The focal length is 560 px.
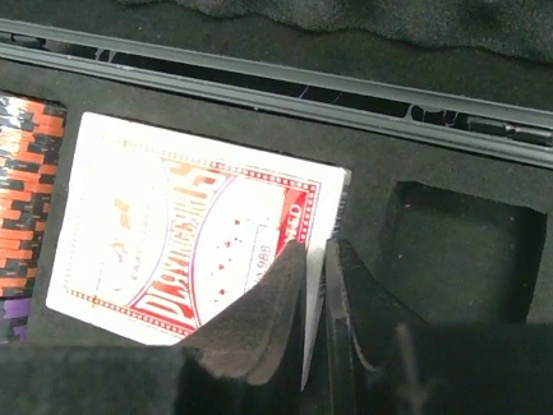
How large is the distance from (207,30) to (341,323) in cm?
10.9

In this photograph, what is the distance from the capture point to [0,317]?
194 mm

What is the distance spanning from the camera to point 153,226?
17.1 cm

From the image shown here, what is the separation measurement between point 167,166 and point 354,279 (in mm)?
77

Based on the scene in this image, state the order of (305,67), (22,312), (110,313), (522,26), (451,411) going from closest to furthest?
(451,411) < (522,26) < (305,67) < (110,313) < (22,312)

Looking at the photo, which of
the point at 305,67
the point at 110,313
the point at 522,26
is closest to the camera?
the point at 522,26

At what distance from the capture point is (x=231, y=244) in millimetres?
161

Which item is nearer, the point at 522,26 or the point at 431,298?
the point at 522,26

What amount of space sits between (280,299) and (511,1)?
9.2 centimetres

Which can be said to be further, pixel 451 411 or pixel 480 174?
pixel 480 174

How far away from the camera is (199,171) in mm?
164

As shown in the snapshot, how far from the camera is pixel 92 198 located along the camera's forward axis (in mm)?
180

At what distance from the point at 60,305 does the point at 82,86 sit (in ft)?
0.238

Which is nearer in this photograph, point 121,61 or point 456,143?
point 456,143

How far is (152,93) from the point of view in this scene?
178 mm

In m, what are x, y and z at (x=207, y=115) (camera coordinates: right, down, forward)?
(-0.021, -0.028, 0.170)

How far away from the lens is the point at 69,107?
0.627ft

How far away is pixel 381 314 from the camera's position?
9.1 cm

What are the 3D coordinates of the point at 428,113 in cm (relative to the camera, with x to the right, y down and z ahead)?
(4.1, -2.5, 14.5)

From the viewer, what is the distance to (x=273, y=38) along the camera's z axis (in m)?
0.163

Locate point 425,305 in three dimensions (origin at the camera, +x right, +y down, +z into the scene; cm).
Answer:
(4.6, 3.0, 16.7)

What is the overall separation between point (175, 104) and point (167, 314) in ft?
0.211

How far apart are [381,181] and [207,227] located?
0.052 m
